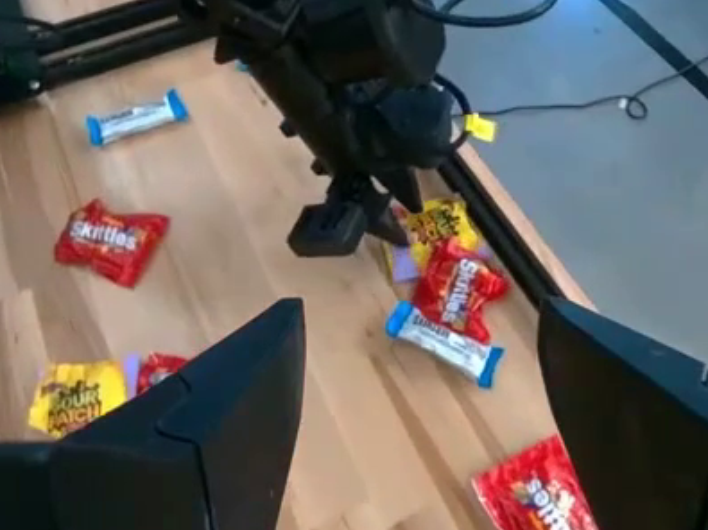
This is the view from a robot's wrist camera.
does the gripper need to shift left to line up with the red sweet @ (461, 285)
=> Nope.
What's the hand-relative offset to the yellow shiny candy wrapper @ (83, 393) (centimeters)?
=> 22.4 left, 20.9 down, 25.6 forward
Robot, how far forward along the gripper's pointing direction is the red sweet @ (461, 285) from your fingertips (centimeters)? Digits only.
=> 32.7
